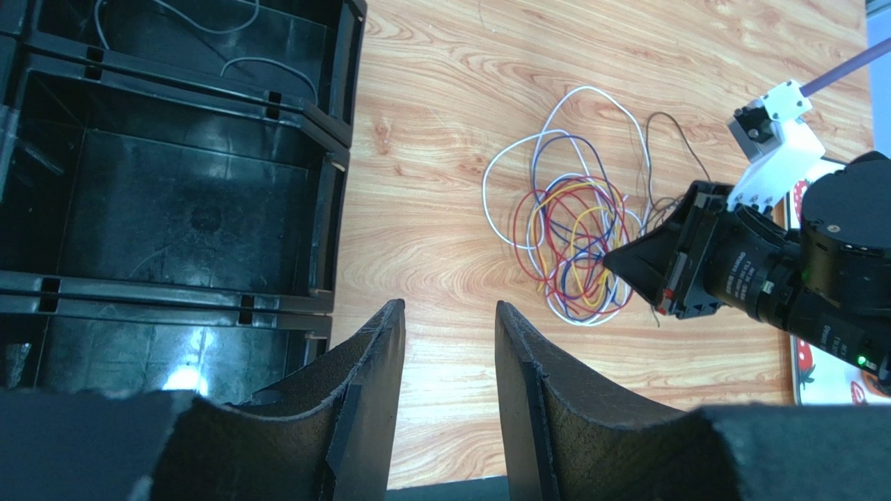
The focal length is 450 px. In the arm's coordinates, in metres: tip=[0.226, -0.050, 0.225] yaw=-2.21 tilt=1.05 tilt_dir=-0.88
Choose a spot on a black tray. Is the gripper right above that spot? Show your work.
Black tray: at (171, 185)
Spot straight below the gripper: (339, 311)
Gap right in the image ≈ -0.120 m
Gap up in the image ≈ 0.085 m
Image right, in the arm's axes = (cos(yaw), sin(yaw)) = (cos(-2.21), sin(-2.21)) = (-0.597, -0.803)
Image up, in the arm's axes = (-sin(yaw), cos(yaw)) = (0.803, -0.597)
Move = gap right × image right + gap up × image up = -0.120 × (-0.597, -0.803) + 0.085 × (0.803, -0.597) = (0.140, 0.046) m
New position = tip + move = (0.226, -0.050) + (0.140, 0.046) = (0.366, -0.004) m
Distance to move = √(0.140² + 0.046²) = 0.147 m
Lined up (within 0.02 m)? 0.147 ≥ 0.02, so no
